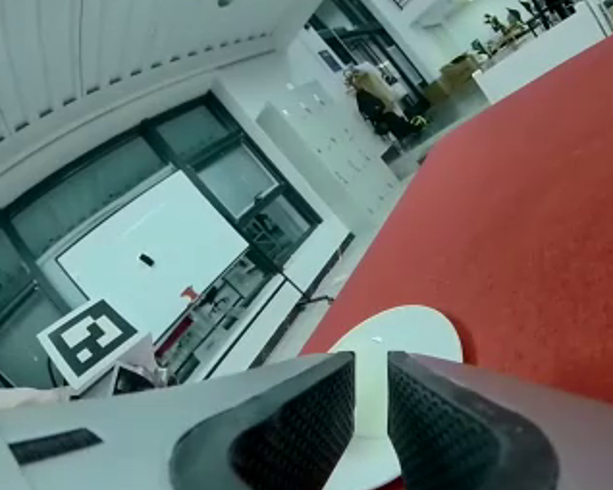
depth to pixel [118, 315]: 0.21 m
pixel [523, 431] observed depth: 0.05 m
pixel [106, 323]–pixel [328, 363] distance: 0.18 m
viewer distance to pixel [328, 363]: 0.10 m
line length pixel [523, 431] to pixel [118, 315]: 0.25 m
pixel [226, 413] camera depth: 0.07 m
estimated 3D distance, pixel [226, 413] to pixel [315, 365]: 0.04 m
